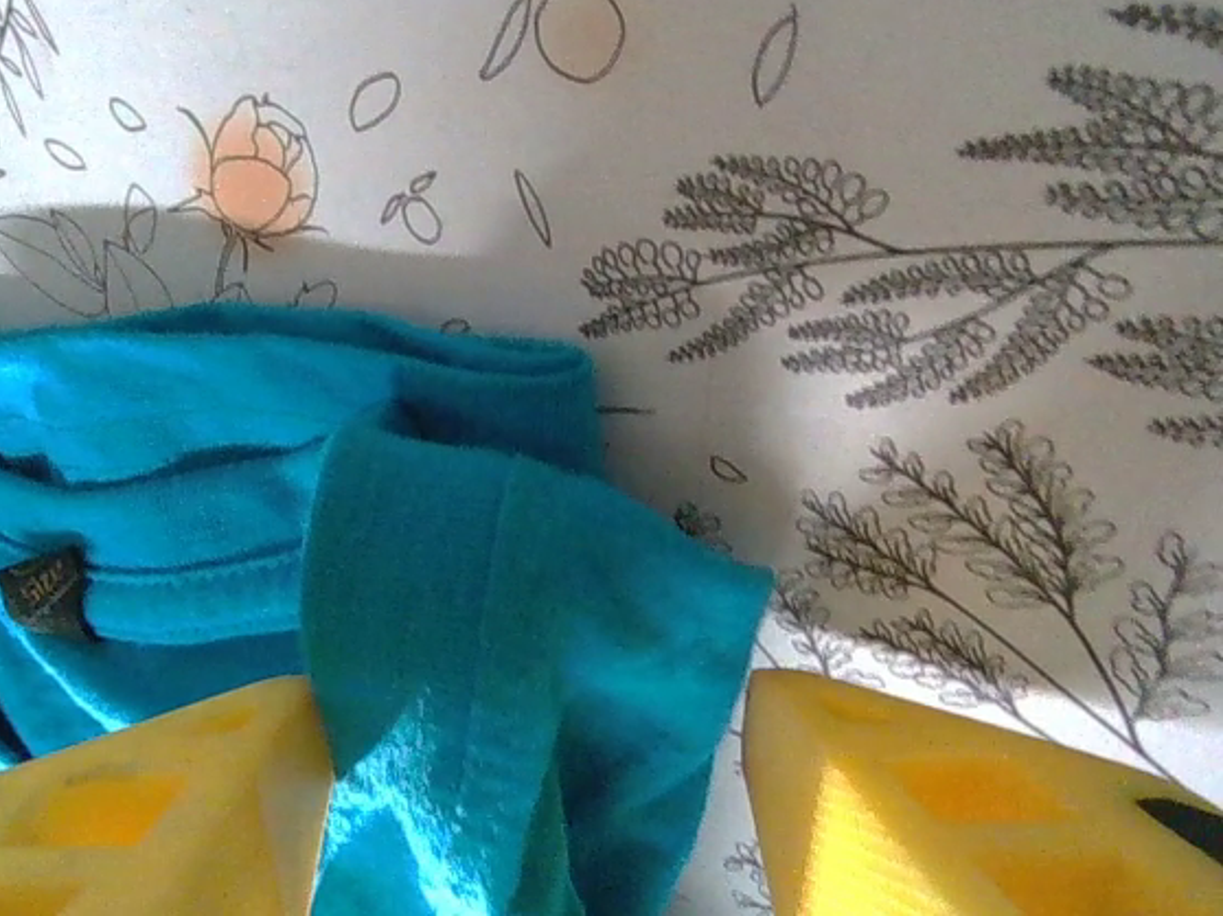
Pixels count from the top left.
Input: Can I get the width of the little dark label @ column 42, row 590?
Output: Approx. 0.013 m
